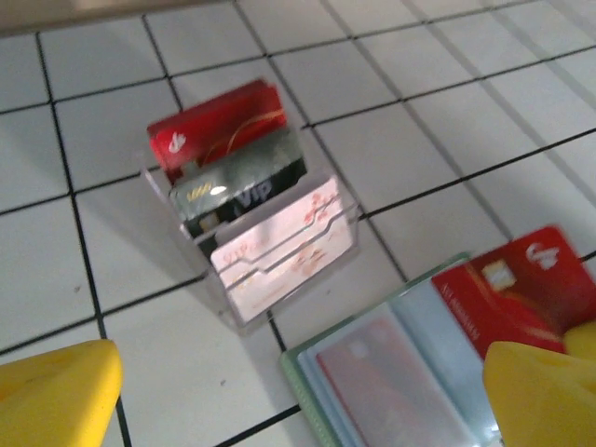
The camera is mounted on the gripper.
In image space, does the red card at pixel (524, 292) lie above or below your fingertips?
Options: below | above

above

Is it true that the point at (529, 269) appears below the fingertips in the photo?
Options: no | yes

no

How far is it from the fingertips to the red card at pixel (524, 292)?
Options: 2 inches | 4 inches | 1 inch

4 inches

